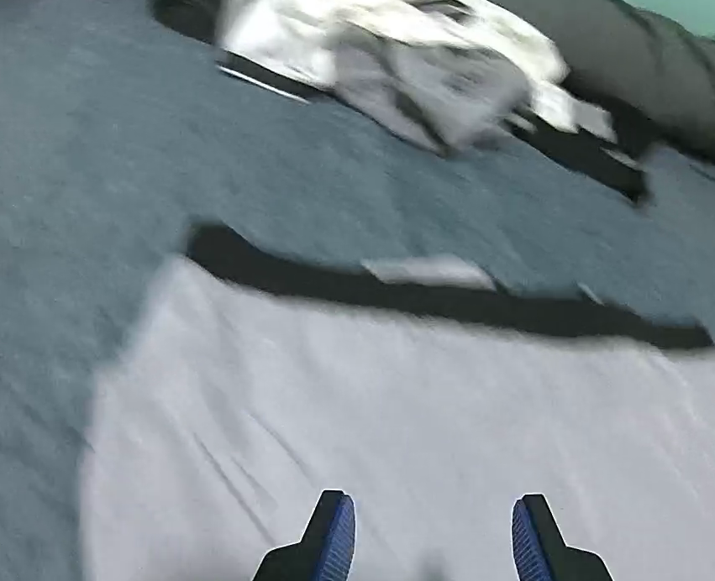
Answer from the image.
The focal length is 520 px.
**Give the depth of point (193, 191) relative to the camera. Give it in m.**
About 0.353 metres.

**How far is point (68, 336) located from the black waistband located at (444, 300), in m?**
About 0.227 metres.

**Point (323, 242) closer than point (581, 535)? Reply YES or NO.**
NO.

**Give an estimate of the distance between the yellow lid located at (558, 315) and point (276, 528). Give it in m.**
Not found.

